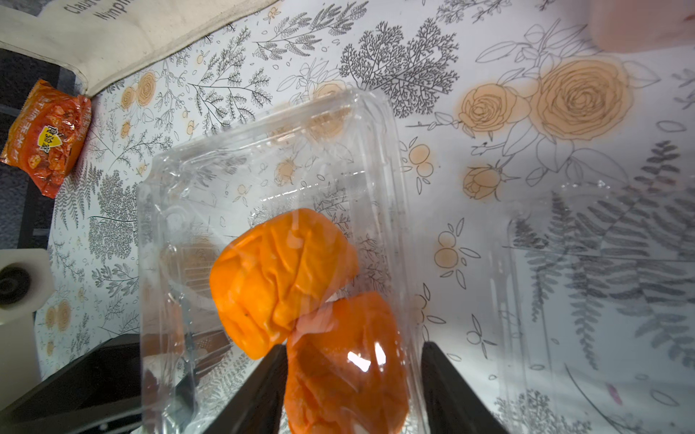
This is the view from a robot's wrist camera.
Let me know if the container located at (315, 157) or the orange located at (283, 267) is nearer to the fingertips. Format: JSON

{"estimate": "orange"}

